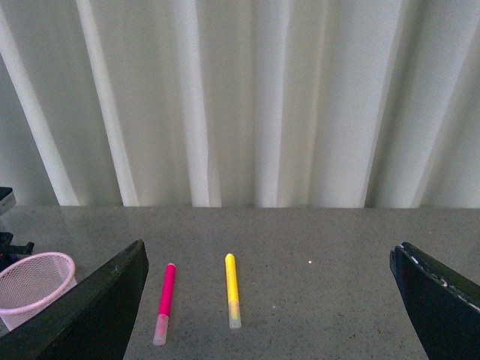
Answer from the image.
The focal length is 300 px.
Given the wrist camera frame, should the end effector be moved up or down to point directly at the pink pen at <167, 292>?
[A] down
[B] up
Answer: A
Given the wrist camera frame, should the end effector be moved up or down to point directly at the yellow marker at <232, 289>?
[A] up
[B] down
Answer: B
Should the hand be moved left or right to match up with the pink pen at <167, 292>?
[A] right
[B] left
Answer: B
How far ahead, along the approach direction, is the yellow marker at <232, 289> from the gripper fingers?
[A] 225 mm
[B] 84 mm
[C] 138 mm
Answer: A
Determine if the end effector, advanced 100 mm along its pointing direction, would still be short of the pink pen at <167, 292>.
[A] No
[B] Yes
Answer: B
Left or right: where is the yellow marker at <232, 289> relative to the jaws?
[A] left
[B] right
Answer: A
